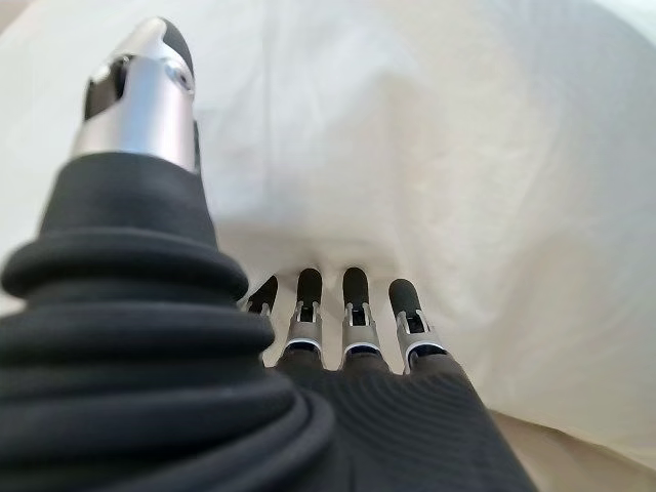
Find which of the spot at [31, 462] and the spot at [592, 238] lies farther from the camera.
The spot at [592, 238].
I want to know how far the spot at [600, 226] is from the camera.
About 17.5 cm.
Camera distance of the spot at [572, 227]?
About 17.8 cm.
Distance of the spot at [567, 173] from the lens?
About 17.6 cm.
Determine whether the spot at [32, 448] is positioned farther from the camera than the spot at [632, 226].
No.
